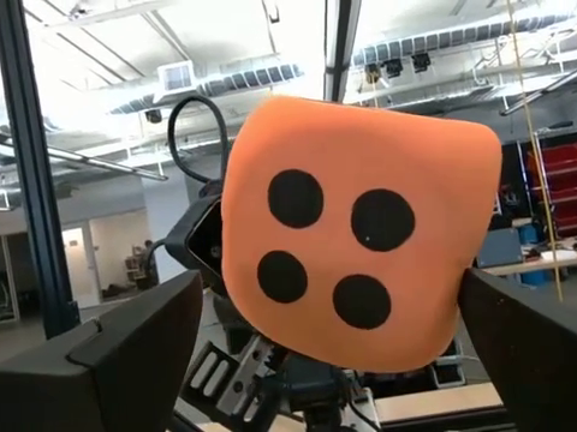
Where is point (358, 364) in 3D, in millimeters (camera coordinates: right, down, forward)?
(21, 44, 115)

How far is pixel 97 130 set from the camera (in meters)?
4.33

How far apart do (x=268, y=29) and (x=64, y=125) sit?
2368 mm

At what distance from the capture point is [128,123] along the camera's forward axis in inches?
173.14

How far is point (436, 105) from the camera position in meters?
4.88

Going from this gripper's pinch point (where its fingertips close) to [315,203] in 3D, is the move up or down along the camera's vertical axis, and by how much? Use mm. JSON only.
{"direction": "up", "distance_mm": 23}

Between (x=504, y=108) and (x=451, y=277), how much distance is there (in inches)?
220.95

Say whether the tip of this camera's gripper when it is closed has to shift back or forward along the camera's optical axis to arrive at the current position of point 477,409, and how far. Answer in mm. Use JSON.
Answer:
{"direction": "forward", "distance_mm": 478}

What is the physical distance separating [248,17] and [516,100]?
3.64 metres

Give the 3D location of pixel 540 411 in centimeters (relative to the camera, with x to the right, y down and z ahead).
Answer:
(4.9, 3.8, 7.5)

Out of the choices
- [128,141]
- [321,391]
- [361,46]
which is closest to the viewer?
[321,391]

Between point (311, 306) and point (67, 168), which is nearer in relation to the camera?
point (311, 306)

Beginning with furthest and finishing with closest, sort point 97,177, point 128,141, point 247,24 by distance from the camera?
point 97,177
point 128,141
point 247,24

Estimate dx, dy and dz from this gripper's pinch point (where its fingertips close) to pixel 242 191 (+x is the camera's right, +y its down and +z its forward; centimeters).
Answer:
(-2.5, -2.6, 0.5)

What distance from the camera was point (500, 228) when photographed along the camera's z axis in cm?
202.0

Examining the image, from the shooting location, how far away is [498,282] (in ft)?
0.30

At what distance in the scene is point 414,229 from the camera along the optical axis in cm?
10.0

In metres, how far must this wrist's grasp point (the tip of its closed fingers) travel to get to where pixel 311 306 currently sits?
0.01

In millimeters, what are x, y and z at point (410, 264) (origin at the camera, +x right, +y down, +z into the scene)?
(32, 13, 102)

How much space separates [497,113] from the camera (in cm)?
484.8

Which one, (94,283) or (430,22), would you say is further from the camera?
(94,283)

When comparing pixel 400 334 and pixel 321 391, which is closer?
pixel 400 334

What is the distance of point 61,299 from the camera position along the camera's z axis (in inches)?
22.41

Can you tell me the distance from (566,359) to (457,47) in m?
4.57

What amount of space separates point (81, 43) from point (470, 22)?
3362 millimetres

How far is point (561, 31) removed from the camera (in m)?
4.01

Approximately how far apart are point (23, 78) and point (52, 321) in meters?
0.37
